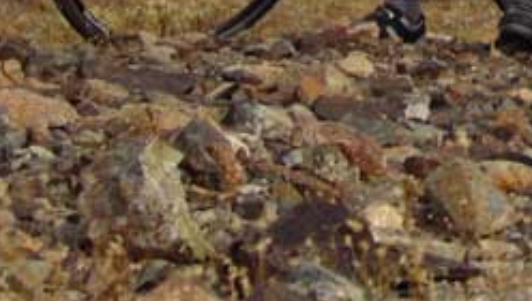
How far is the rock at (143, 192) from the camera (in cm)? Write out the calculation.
Edge pixels: (89, 168), (210, 254)
True size ~ 26.9 cm
Size in the image = sqrt((210 - 89)**2 + (254 - 168)**2) = 148 px
Focal length ~ 1920 px
Distance = focal length * true size / size in the image = 1920 * 26.9 / 148 = 349.0 cm
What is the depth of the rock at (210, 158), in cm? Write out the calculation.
Edge pixels: (184, 125), (237, 187)
True size ~ 17.2 cm
Size in the image = sqrt((237 - 184)**2 + (187 - 125)**2) = 82 px
Distance = focal length * true size / size in the image = 1920 * 17.2 / 82 = 402.7 cm
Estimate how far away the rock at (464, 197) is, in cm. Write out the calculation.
Edge pixels: (438, 164), (499, 232)
True size ~ 18.8 cm
Size in the image = sqrt((499 - 438)**2 + (232 - 164)**2) = 91 px
Distance = focal length * true size / size in the image = 1920 * 18.8 / 91 = 396.7 cm
